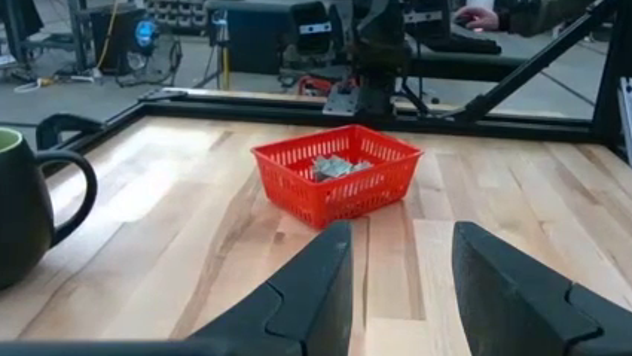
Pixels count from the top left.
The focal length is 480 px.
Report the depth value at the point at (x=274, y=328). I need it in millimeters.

62 millimeters

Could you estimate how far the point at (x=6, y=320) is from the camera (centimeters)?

33.4 centimeters

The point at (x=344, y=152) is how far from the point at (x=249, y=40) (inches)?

20.7 inches

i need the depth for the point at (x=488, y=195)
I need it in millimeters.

503 millimeters

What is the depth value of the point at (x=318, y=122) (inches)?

27.4 inches

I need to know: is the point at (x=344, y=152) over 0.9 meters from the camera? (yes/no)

no

